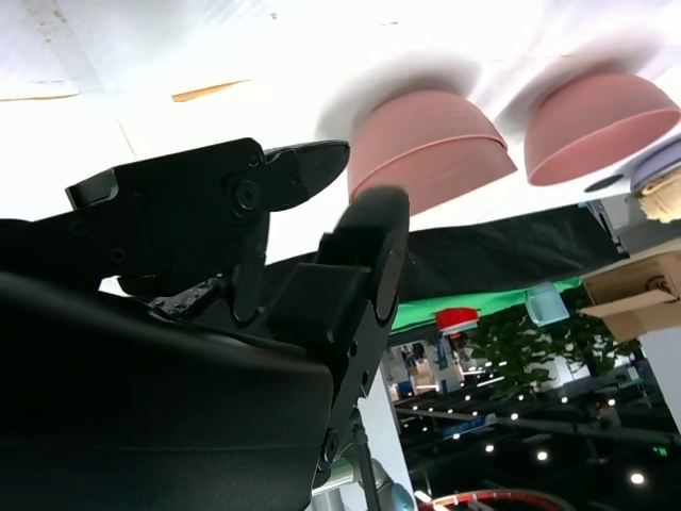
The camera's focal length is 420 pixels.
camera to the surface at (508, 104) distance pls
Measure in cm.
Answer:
38.2 cm
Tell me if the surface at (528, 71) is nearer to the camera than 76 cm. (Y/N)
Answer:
Y
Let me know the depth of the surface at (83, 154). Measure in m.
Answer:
0.289 m
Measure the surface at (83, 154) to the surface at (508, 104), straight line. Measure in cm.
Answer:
35.1 cm
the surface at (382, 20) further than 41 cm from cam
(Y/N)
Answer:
N
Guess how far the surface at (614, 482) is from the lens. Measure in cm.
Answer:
433.8 cm
